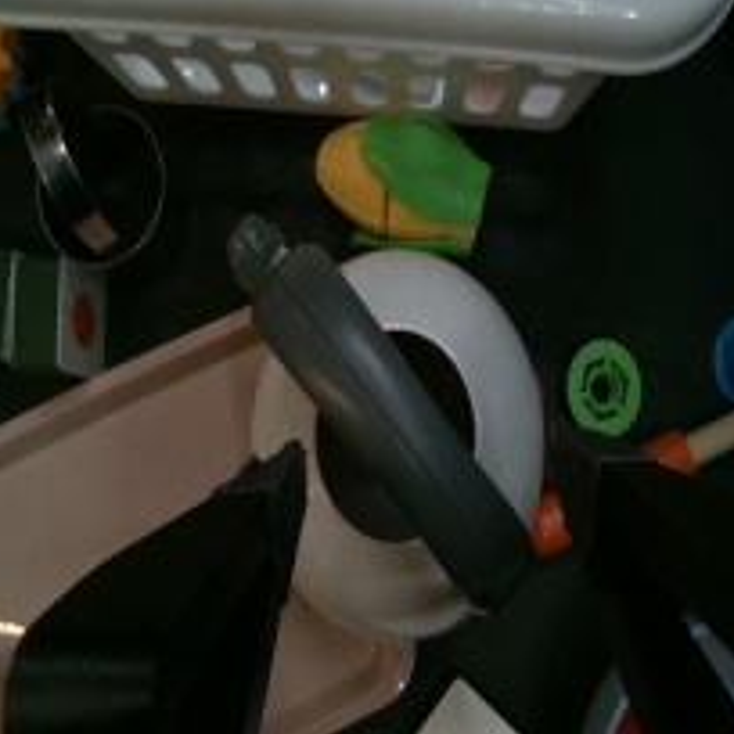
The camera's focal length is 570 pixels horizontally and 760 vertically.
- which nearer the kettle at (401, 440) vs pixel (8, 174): The kettle at (401, 440).
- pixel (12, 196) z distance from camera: 0.279 m.
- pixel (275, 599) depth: 0.122 m.
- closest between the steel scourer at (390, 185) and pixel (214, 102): Not visible.
